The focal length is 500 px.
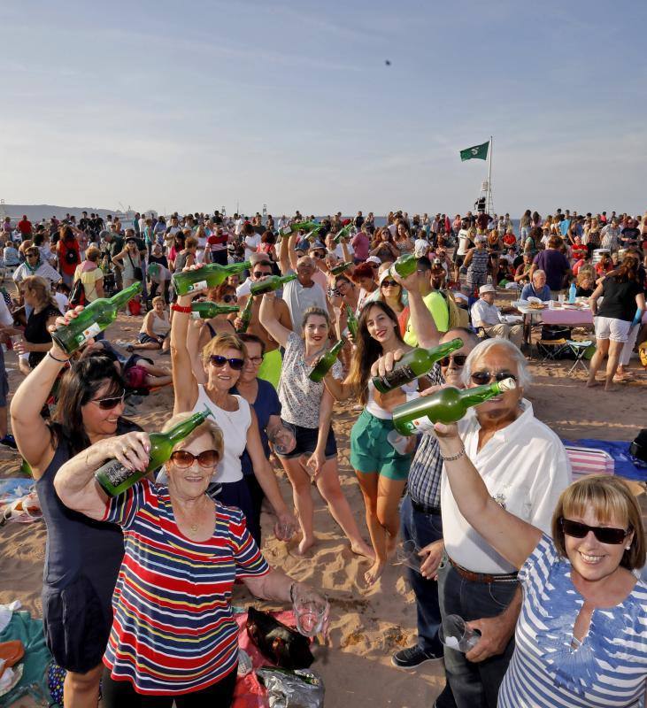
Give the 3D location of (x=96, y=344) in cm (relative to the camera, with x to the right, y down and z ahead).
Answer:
(-198, -8, 434)

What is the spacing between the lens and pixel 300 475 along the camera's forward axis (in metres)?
4.07

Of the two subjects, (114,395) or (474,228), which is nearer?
(114,395)

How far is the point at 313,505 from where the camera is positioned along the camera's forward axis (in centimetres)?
493

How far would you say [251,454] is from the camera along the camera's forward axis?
3.21 metres

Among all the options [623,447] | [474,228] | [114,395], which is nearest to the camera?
[114,395]

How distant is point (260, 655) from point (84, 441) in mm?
1791

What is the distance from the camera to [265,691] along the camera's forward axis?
2725mm

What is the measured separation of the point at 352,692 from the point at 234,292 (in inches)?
152

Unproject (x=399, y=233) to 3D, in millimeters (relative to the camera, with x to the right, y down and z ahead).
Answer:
(2226, -3533, 14539)

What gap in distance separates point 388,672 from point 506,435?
1969 mm

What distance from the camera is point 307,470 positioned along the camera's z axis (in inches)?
162

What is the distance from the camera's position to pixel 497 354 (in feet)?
7.37

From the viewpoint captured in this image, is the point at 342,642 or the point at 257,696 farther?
the point at 342,642

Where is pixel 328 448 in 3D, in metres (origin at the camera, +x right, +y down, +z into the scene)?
(0.04, 0.76, 4.01)

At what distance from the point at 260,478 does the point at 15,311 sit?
5.25m

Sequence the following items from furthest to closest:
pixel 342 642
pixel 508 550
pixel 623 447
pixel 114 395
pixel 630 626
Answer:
1. pixel 623 447
2. pixel 342 642
3. pixel 114 395
4. pixel 508 550
5. pixel 630 626

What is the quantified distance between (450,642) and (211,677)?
998mm

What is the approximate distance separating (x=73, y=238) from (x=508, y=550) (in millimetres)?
10988

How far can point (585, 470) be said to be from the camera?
3.99 m

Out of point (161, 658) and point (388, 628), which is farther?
point (388, 628)

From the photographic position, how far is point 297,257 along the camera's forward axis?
805cm

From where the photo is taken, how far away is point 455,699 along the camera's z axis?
2367mm
